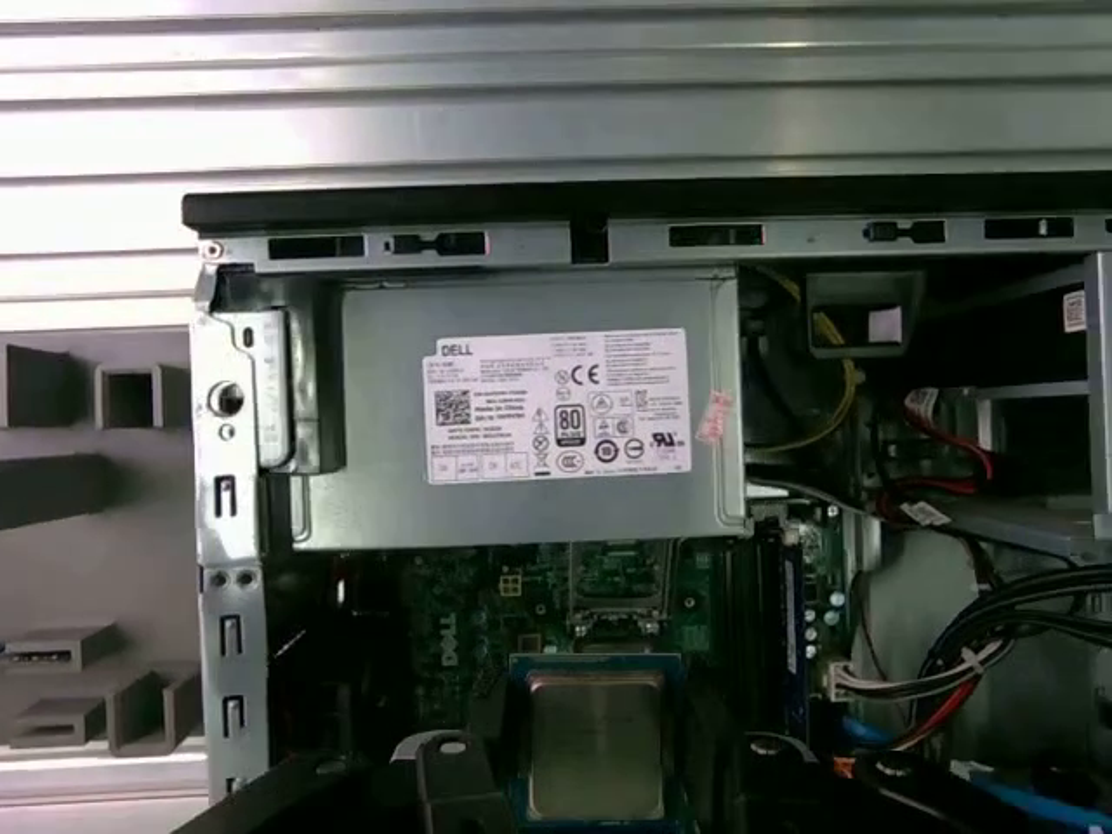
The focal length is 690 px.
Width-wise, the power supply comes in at 8cm.
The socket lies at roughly 34cm from the camera.
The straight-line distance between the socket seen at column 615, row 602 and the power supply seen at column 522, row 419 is 17cm.
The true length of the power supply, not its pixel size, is 12cm.
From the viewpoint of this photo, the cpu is 15cm away.
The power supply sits 20cm from the camera.
